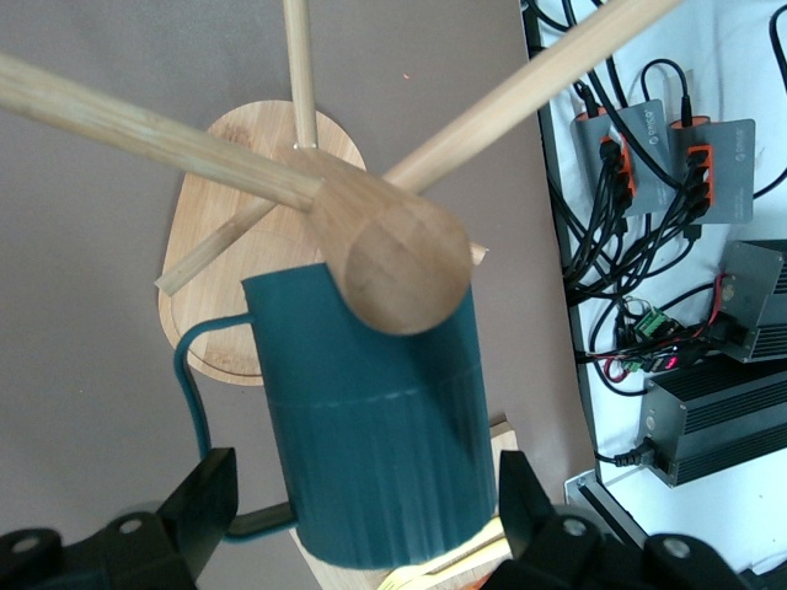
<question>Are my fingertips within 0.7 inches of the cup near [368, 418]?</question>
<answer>No</answer>
